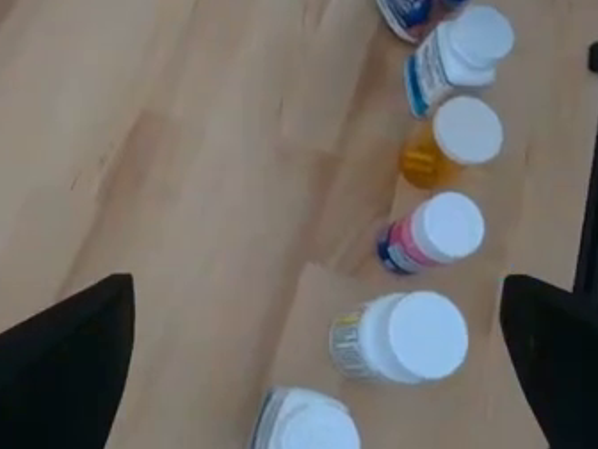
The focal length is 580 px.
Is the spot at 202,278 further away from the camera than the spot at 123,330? Yes
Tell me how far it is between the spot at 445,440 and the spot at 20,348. Around 36.2 centimetres
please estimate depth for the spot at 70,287 Around 34.9 centimetres
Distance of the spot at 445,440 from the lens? Around 38.6 centimetres
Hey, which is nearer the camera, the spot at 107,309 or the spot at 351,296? The spot at 107,309
